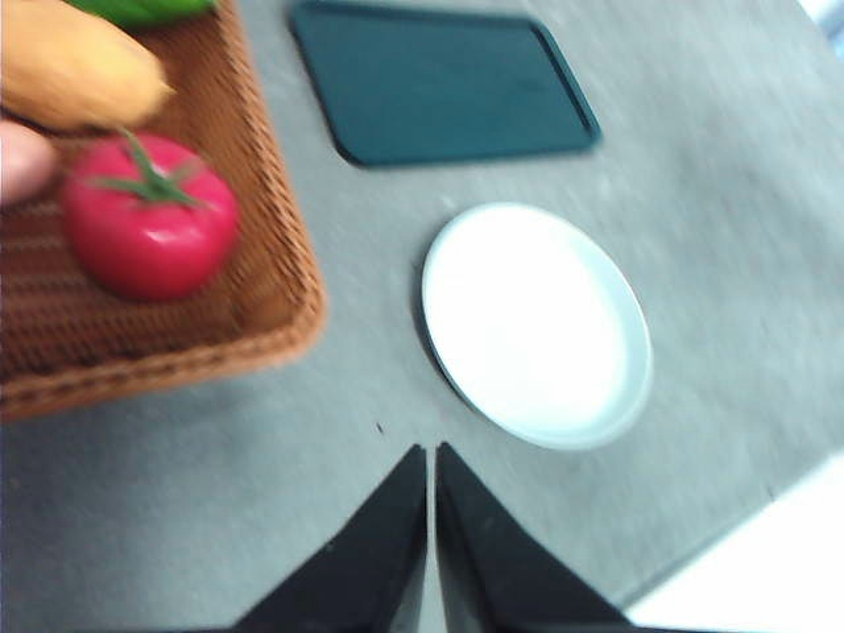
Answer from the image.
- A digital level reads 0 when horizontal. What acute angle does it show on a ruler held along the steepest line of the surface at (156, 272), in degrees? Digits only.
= 80
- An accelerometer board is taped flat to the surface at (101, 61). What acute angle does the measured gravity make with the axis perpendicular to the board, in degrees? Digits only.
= 27
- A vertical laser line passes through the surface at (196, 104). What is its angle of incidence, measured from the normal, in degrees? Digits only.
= 65
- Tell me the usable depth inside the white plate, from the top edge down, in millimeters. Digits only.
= 13
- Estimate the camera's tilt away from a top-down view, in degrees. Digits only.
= 34
